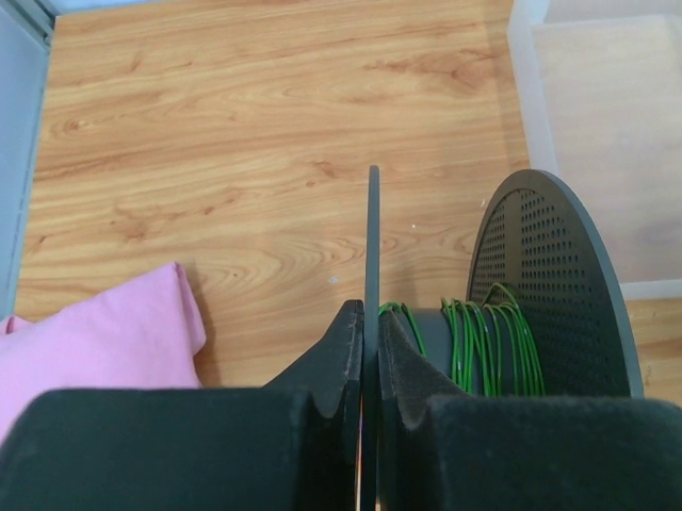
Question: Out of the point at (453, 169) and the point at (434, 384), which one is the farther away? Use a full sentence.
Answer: Of the point at (453, 169) and the point at (434, 384), the more distant from the viewpoint is the point at (453, 169).

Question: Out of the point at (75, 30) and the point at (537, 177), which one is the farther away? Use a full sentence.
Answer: Of the point at (75, 30) and the point at (537, 177), the more distant from the viewpoint is the point at (75, 30).

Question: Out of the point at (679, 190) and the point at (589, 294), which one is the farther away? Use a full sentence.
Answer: Of the point at (679, 190) and the point at (589, 294), the more distant from the viewpoint is the point at (679, 190).

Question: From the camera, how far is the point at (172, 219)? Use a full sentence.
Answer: The point at (172, 219) sits 43.4 centimetres from the camera.

